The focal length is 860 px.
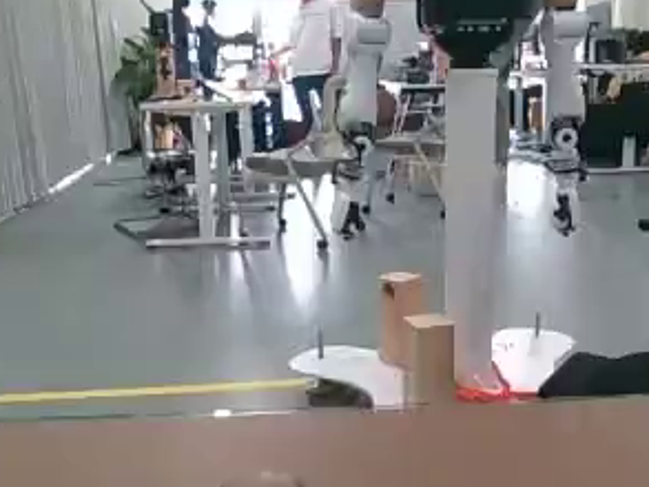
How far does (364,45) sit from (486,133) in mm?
349

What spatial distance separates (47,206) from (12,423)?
18.271 feet

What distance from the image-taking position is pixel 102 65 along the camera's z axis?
24.749 ft

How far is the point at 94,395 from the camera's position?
260.4cm

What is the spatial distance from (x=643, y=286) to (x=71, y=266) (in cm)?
265.7

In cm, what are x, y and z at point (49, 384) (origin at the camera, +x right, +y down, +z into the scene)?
(-87.3, 44.9, 270.5)

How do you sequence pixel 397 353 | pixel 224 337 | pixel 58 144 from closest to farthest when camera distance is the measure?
pixel 397 353 < pixel 224 337 < pixel 58 144

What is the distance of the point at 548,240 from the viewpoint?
451.0 centimetres

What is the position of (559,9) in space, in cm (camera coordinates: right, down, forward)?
(54.3, -53.9, 201.3)

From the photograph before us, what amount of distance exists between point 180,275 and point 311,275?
613mm

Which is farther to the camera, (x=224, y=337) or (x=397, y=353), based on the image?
(x=224, y=337)

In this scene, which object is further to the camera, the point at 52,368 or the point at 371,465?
the point at 52,368

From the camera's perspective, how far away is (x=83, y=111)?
7353 millimetres

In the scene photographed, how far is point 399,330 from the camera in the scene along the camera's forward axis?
7.319 feet

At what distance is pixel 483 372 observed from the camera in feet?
7.118

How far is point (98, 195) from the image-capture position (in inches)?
247.03

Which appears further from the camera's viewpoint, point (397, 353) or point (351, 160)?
point (397, 353)

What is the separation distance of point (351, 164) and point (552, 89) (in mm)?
510

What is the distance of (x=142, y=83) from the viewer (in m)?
7.250

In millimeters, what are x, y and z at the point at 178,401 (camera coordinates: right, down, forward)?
(-436, 474, 2536)

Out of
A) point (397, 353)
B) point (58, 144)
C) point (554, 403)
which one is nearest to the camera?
point (554, 403)

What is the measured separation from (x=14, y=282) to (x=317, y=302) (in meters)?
1.493

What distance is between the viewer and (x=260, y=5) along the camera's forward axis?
693.7 centimetres
